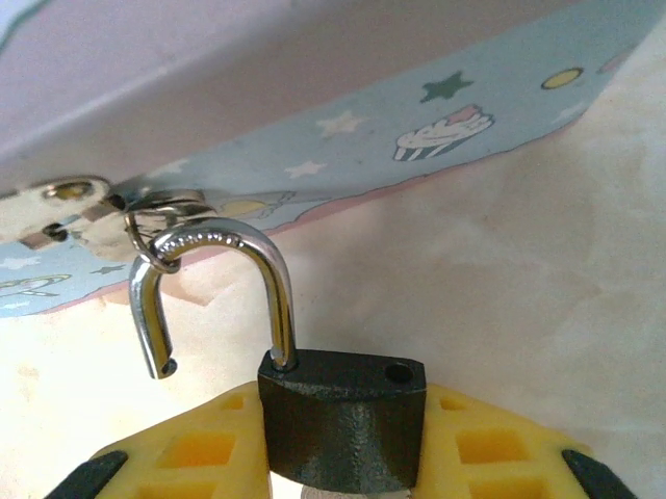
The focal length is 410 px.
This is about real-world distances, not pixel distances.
distance from the point at column 434, row 303 to the point at column 620, row 92 is roughly 6.0 cm
Relative to the camera, the point at column 245, row 368 sits at a depth of 10.8 cm.
The estimated depth of the point at column 286, row 282 from the camera is 7.6 cm.
The camera sees the point at column 459, row 406 at a depth of 7.9 cm.
